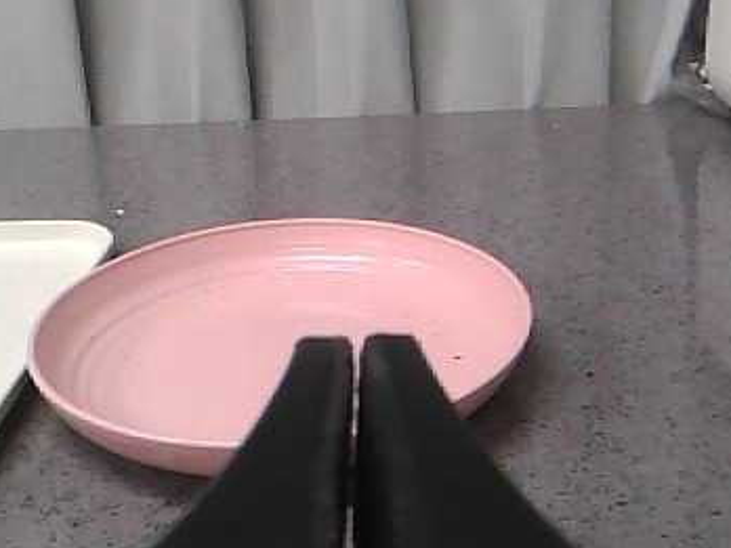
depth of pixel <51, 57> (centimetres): 79
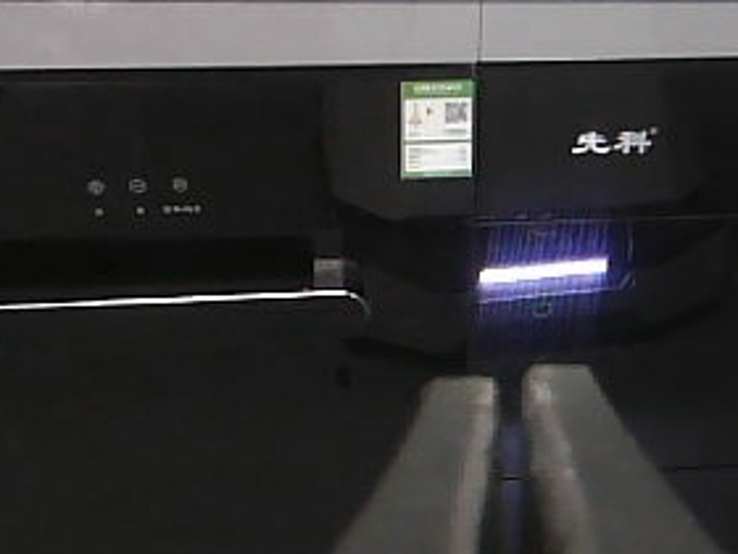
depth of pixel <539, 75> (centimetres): 78
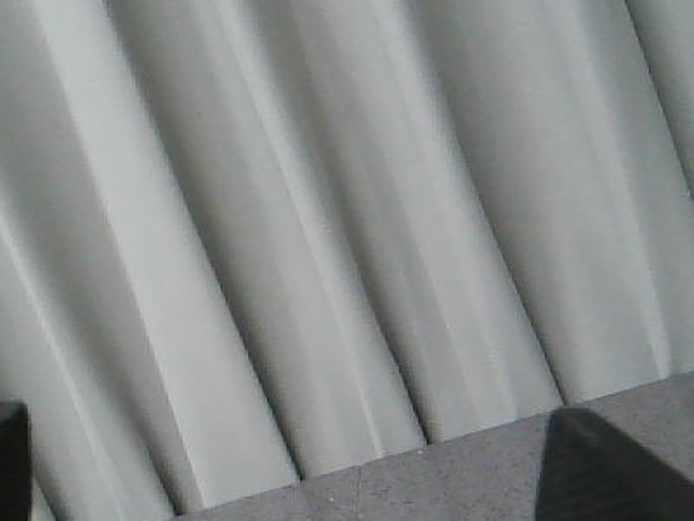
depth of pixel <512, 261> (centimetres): 79
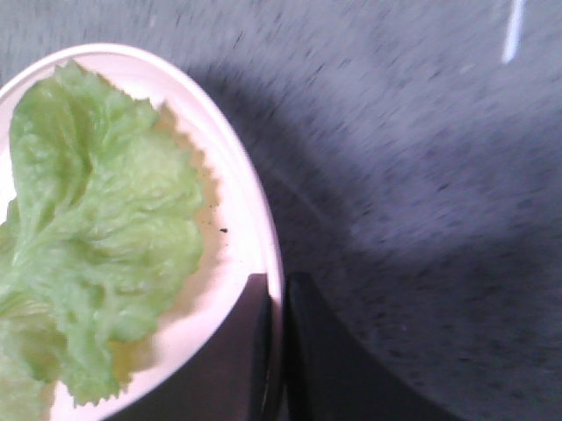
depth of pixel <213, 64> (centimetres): 22
